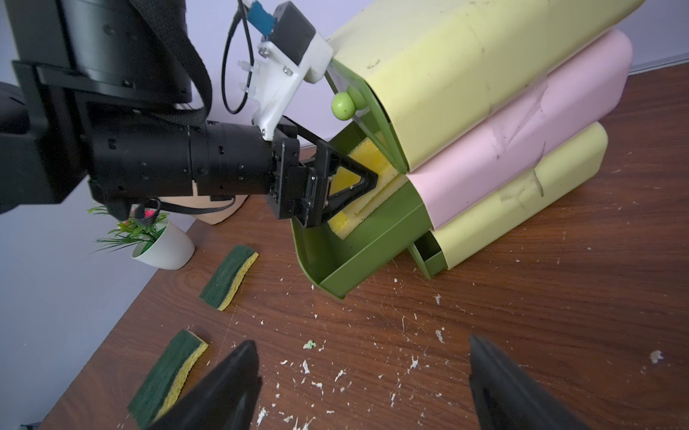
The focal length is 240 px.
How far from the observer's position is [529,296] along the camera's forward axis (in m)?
0.249

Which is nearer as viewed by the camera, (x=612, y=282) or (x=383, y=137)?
(x=383, y=137)

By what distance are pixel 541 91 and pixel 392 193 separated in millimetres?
160

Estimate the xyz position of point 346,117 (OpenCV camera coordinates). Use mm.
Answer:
(-3, -85, 231)

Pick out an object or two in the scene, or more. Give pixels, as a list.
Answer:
- yellow sponge (363, 152)

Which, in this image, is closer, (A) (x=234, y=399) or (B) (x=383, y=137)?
(A) (x=234, y=399)

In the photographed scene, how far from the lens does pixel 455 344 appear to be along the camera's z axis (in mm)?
251

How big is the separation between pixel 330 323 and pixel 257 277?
0.648ft

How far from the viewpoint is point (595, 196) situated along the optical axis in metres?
0.279

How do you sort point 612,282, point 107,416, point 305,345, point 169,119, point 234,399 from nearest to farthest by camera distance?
point 234,399 → point 169,119 → point 612,282 → point 305,345 → point 107,416

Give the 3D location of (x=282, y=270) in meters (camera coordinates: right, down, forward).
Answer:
(-0.121, 0.097, 0.438)

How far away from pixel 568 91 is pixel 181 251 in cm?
72.1

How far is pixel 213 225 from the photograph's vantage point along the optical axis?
66.9cm

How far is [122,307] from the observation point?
0.637 meters

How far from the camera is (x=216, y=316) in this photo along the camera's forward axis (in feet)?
1.424

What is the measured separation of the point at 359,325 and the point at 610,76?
1.064 feet

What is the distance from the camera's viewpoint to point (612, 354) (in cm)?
19.9

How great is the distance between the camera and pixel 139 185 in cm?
17.0
